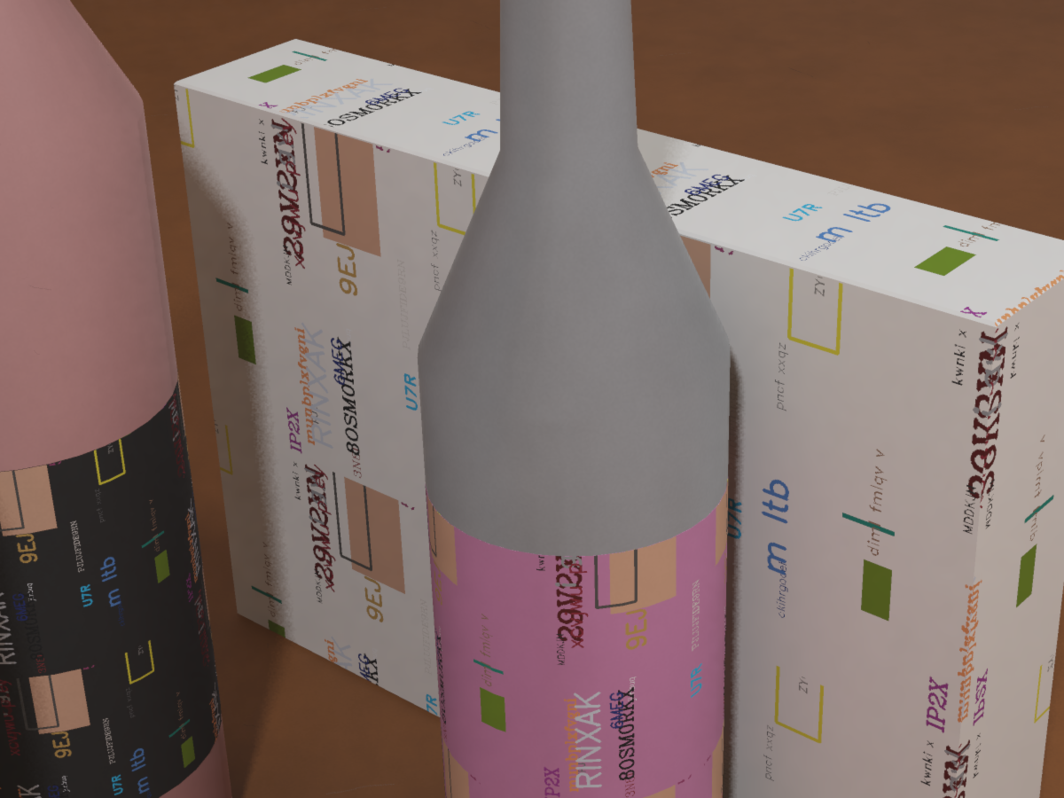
Q1. What is the distance between the camera and the surface at (1050, 744)?
A: 427.7 centimetres
B: 120.8 centimetres
C: 227.3 centimetres
D: 64.2 centimetres
A1. D

Q2. What's the camera depth reading for the surface at (118, 577)?
A: 53.3 centimetres
B: 29.4 centimetres
A2. A

Q3. closer one? the surface at (879, 49) / the surface at (225, 601)
A: the surface at (225, 601)
B: the surface at (879, 49)
A3. A

Q4. Work out whether the surface at (381, 100) or the surface at (377, 52) is the more distant one.
A: the surface at (377, 52)
B: the surface at (381, 100)
A4. A

Q5. More than 100 centimetres between the camera and the surface at (77, 327)?
A: Yes
B: No
A5. B

